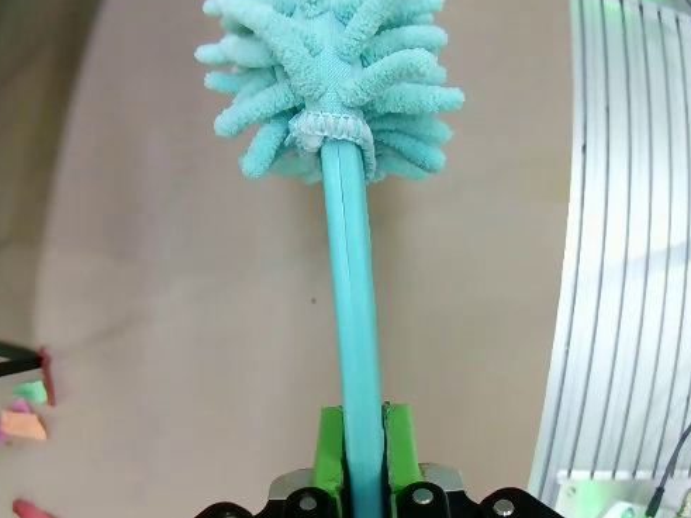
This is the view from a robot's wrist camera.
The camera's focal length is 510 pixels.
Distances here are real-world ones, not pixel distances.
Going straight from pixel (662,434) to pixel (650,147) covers 33.4 centimeters.
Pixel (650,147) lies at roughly 51.9 centimeters from the camera.
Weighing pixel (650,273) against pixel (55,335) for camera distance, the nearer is pixel (55,335).
